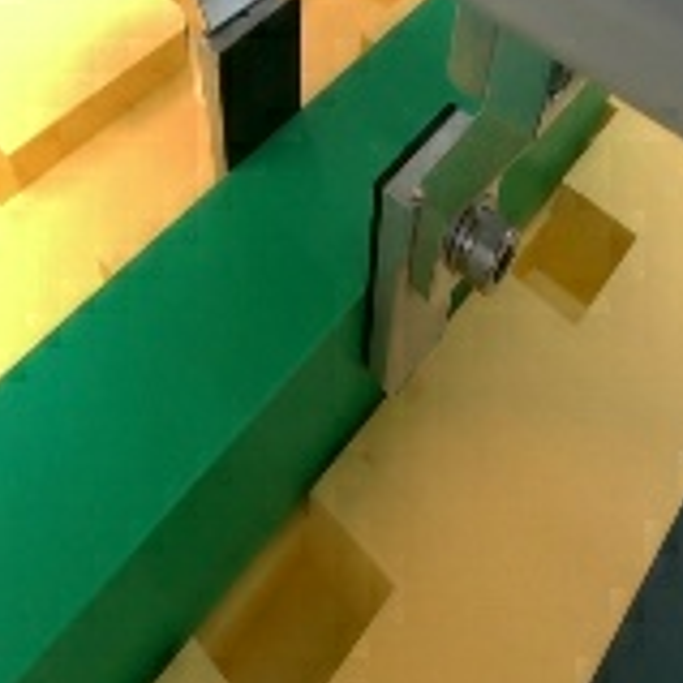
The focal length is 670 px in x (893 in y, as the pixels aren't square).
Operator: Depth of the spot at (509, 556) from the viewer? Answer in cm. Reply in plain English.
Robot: Around 13.5cm.
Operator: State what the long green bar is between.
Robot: The long green bar is between the two gripper fingers.
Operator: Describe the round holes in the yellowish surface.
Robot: The holes in the yellowish surface are actually four-sided with straight edges, not round.
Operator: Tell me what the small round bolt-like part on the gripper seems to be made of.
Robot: It seems to be made of shiny metal.
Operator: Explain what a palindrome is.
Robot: A palindrome is a word or phrase that reads the same forwards and backwards, such as "level".
